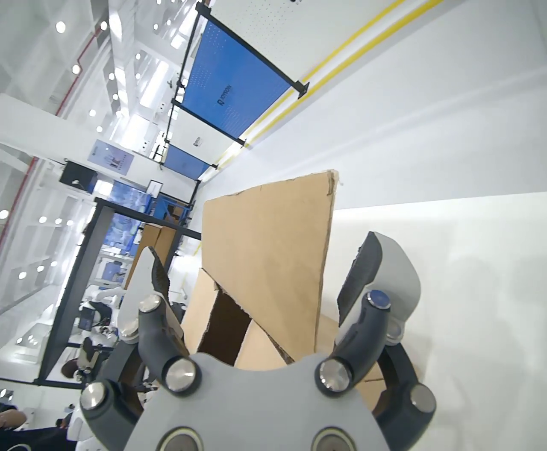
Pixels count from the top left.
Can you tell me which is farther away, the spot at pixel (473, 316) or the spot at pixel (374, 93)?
the spot at pixel (374, 93)
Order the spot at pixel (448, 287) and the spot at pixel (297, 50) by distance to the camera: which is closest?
the spot at pixel (448, 287)
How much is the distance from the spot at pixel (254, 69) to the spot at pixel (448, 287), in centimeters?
roughly 230.7 cm
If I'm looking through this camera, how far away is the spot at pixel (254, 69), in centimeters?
roughly 188.5 cm
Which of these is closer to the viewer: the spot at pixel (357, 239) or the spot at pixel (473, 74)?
the spot at pixel (357, 239)
